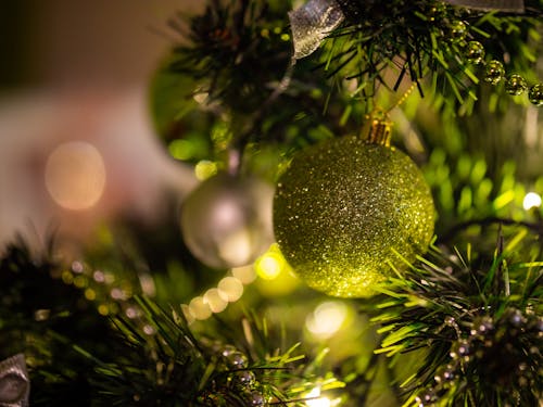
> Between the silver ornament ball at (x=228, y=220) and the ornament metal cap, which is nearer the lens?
The ornament metal cap
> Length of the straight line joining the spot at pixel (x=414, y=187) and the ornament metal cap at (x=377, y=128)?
25 mm
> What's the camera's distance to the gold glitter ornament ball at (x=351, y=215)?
292 mm
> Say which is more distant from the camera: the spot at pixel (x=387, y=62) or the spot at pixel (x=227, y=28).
The spot at pixel (x=227, y=28)
